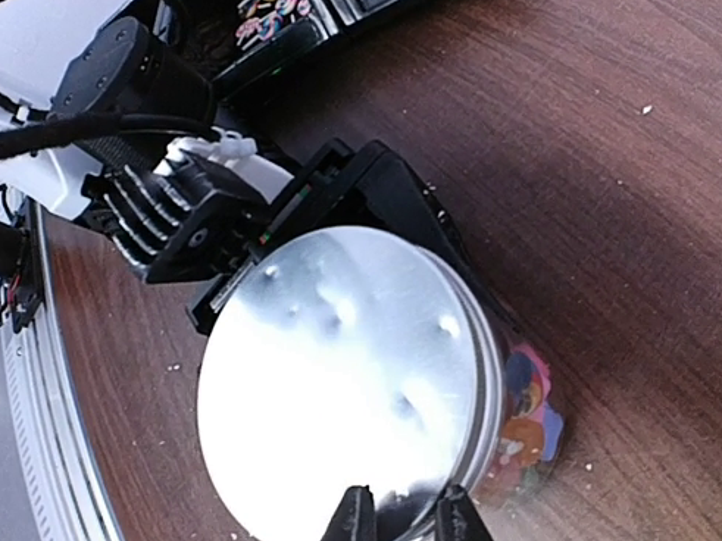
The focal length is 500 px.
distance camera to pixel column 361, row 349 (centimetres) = 11.2
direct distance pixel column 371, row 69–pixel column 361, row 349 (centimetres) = 23.3
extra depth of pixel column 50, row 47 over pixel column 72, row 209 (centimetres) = 29.5
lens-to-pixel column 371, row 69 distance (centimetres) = 29.5
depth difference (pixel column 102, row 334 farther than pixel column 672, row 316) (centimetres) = 20.3
